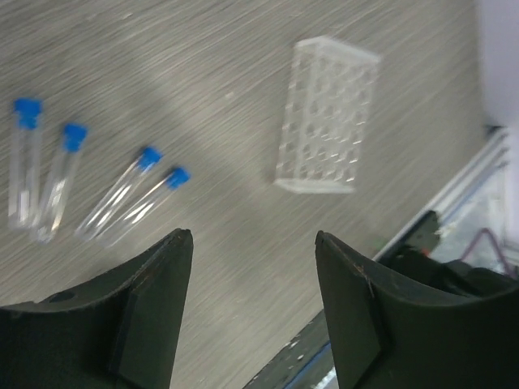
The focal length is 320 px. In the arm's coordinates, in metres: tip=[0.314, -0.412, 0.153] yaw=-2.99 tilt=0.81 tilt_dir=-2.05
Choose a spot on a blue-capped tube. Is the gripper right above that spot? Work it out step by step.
Blue-capped tube: at (134, 176)
Where the gripper would land: (171, 185)
Error right in the picture ≈ -0.026 m
Error up in the picture ≈ 0.008 m
Picture right, in the arm's axes = (cos(yaw), sin(yaw)) = (cos(-2.99), sin(-2.99)) = (-0.989, -0.151)
Picture up, in the arm's axes = (-sin(yaw), cos(yaw)) = (0.151, -0.989)
Move = error right × picture right + error up × picture up = -0.026 × (-0.989, -0.151) + 0.008 × (0.151, -0.989) = (0.027, -0.004) m
Goal = tip + move = (0.314, -0.412) + (0.027, -0.004) = (0.341, -0.416) m
Length of the move = √(0.027² + (-0.004)²) = 0.027 m
Lined up (within 0.02 m)? 0.027 ≥ 0.02, so no
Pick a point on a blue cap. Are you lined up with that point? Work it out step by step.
Blue cap: at (27, 109)
Where the gripper would land: (171, 185)
Error right in the picture ≈ -0.085 m
Error up in the picture ≈ 0.058 m
Picture right, in the arm's axes = (cos(yaw), sin(yaw)) = (cos(-2.99), sin(-2.99)) = (-0.989, -0.151)
Picture up, in the arm's axes = (-sin(yaw), cos(yaw)) = (0.151, -0.989)
Move = error right × picture right + error up × picture up = -0.085 × (-0.989, -0.151) + 0.058 × (0.151, -0.989) = (0.093, -0.045) m
Goal = tip + move = (0.314, -0.412) + (0.093, -0.045) = (0.407, -0.457) m
Length of the move = √(0.093² + (-0.045)²) = 0.103 m
Lined up (within 0.02 m)? 0.103 ≥ 0.02, so no
